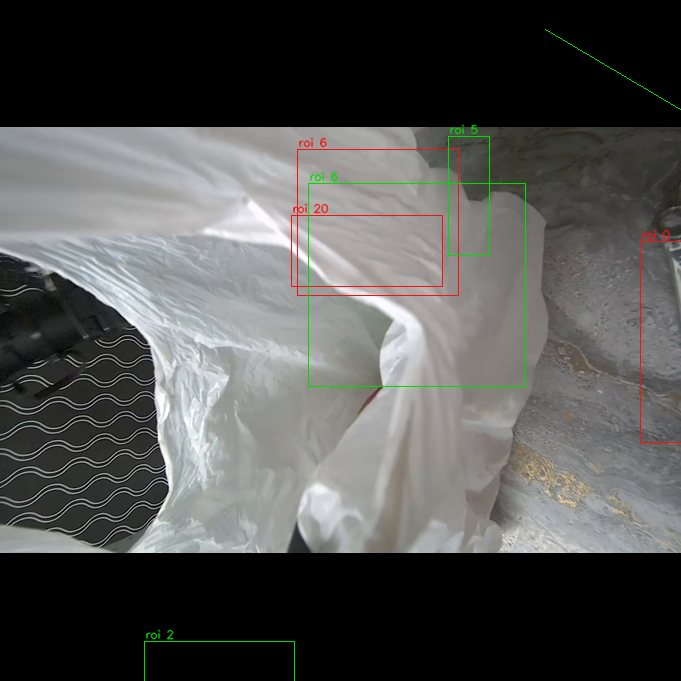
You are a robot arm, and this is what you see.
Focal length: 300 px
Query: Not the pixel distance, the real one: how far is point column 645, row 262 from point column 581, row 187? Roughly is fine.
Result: About 73 millimeters
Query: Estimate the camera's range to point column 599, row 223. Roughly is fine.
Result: About 255 millimeters
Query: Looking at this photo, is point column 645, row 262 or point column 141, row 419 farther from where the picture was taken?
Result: Point column 141, row 419
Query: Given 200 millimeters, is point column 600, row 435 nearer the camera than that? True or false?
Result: False
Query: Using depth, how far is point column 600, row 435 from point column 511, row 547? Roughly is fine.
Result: About 122 millimeters
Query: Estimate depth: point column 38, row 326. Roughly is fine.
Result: About 262 millimeters
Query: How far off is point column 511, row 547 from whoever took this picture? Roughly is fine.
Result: About 281 millimeters
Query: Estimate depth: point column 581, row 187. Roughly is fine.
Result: About 262 millimeters
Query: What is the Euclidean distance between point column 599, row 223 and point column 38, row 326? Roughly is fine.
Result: About 501 millimeters
